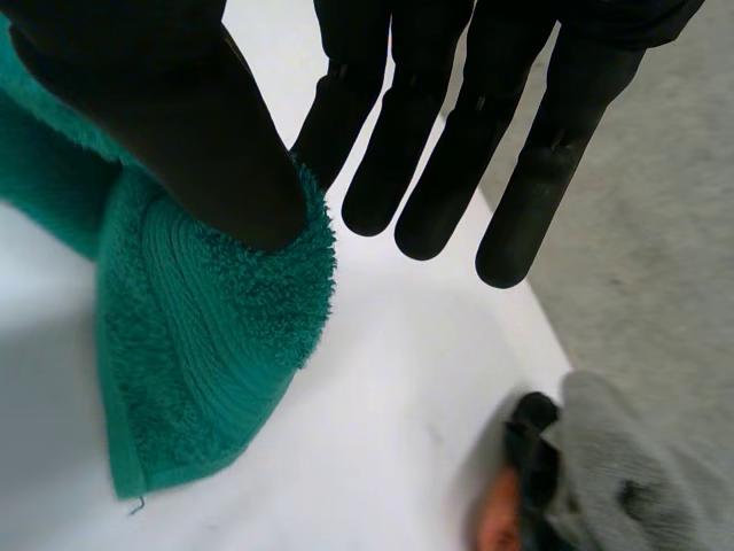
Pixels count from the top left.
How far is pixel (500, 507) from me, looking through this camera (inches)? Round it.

12 in

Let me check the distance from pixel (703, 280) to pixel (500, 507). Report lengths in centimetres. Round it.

44 cm

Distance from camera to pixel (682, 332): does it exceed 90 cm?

No

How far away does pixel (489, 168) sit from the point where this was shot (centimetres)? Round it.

68 cm

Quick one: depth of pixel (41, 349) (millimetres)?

186 mm

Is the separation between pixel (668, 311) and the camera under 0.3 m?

No

